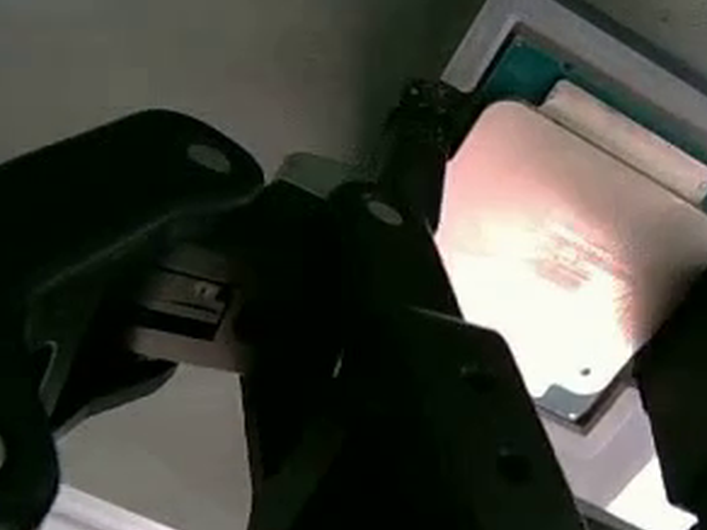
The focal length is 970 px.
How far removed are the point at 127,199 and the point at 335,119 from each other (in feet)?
0.202

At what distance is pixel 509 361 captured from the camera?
3.59 inches

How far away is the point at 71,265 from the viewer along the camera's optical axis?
0.089m

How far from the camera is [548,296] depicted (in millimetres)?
148

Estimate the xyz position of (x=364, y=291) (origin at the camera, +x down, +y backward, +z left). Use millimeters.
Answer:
(3, -96, -1)

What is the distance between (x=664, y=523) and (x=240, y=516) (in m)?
0.089

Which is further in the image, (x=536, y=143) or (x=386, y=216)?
(x=536, y=143)

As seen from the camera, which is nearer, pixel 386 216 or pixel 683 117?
pixel 386 216

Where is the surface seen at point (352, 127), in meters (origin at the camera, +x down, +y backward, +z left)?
(-0.022, -0.155, 0.000)

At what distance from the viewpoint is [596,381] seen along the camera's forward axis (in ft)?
0.509

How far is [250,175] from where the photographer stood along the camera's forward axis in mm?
110

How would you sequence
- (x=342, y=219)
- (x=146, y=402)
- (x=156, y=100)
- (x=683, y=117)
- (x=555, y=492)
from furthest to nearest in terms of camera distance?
(x=146, y=402) > (x=156, y=100) > (x=683, y=117) > (x=342, y=219) > (x=555, y=492)

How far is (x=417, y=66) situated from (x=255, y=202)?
48 mm

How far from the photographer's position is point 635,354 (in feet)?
0.505

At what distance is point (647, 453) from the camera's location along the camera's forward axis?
0.592 feet

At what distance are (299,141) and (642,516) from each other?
107 millimetres

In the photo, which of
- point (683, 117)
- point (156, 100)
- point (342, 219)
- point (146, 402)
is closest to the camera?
point (342, 219)

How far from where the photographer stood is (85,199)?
96 mm

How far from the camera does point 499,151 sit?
137mm

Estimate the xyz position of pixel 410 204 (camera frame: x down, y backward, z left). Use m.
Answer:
(-0.007, -0.117, -0.007)

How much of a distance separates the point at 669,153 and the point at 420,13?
0.042 m

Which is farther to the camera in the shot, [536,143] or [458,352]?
[536,143]
